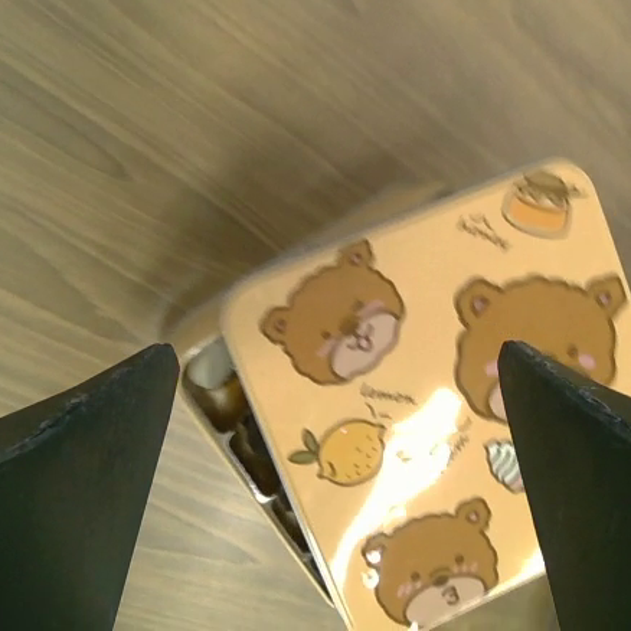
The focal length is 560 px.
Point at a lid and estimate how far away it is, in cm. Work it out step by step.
Pixel: (363, 342)
Edge pixels: (393, 222), (532, 577)
Span in pixels = sqrt((532 - 393)^2 + (577 - 222)^2) = 381 px
True span: about 17.8 cm
Depth = focal length * true span / span in pixels = 560 * 17.8 / 381 = 26.2 cm
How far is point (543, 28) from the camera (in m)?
0.359
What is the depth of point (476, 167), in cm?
35.6
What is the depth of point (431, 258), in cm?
24.2
